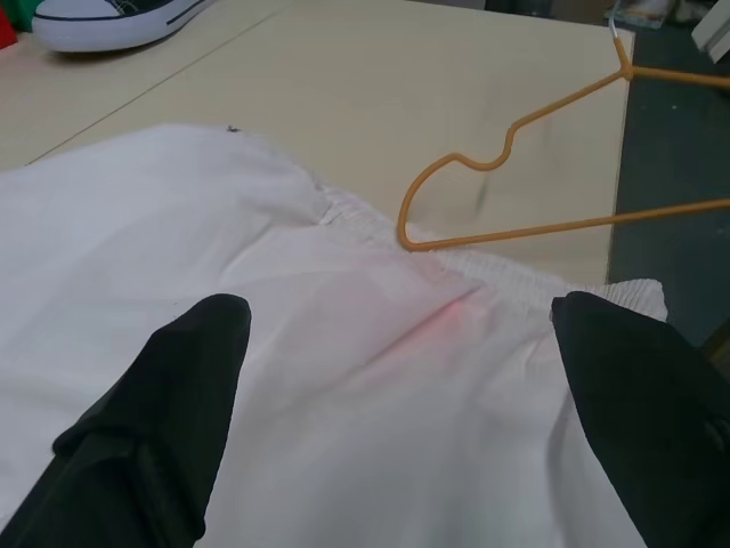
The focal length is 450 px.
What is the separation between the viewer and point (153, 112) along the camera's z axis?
0.35 metres

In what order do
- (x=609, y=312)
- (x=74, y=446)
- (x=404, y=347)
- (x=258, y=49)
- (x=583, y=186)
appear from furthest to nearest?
(x=258, y=49), (x=583, y=186), (x=404, y=347), (x=609, y=312), (x=74, y=446)

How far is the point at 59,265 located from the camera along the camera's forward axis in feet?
0.68

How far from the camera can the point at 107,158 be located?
0.25 m

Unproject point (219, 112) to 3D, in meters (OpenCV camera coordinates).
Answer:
(-0.113, -0.127, 0.350)

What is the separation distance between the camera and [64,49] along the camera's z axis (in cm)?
39.8

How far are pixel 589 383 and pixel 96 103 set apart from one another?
40.6 centimetres

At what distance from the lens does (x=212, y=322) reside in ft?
0.28

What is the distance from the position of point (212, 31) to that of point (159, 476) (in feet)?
1.63

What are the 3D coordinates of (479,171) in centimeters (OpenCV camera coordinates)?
(7.6, -6.8, 29.4)

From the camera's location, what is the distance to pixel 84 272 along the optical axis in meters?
0.20

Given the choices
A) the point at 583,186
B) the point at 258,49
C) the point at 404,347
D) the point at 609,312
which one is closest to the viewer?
the point at 609,312

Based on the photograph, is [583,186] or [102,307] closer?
[102,307]

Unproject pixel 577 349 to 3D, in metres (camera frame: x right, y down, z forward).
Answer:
(0.044, 0.015, 0.092)

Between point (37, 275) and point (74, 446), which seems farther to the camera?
point (37, 275)

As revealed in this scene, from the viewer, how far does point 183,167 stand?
0.23m

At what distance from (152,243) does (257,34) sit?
13.22 inches

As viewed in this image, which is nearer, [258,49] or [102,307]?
[102,307]

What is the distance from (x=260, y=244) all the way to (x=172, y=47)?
1.061ft

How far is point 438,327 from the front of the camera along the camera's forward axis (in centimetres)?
18.6

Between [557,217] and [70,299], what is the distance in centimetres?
25.0

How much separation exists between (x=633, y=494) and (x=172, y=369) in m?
0.08

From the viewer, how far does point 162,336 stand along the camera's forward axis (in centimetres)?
7.7
